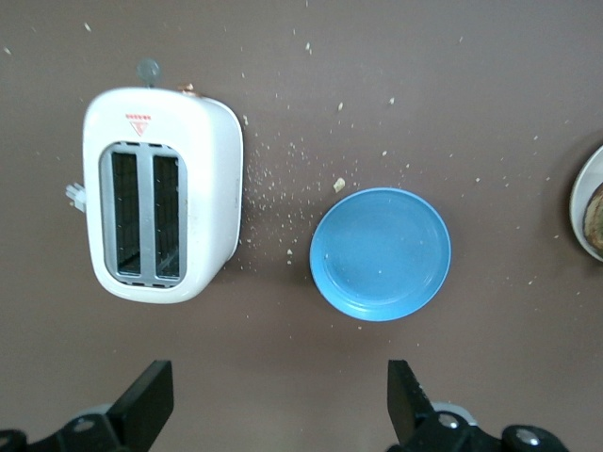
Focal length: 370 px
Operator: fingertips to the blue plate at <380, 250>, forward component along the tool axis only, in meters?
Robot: ~0.366 m
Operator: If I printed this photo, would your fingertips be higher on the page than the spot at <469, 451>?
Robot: yes
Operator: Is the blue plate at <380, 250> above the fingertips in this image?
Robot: yes
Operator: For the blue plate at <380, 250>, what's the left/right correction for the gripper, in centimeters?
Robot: right 11.9 cm
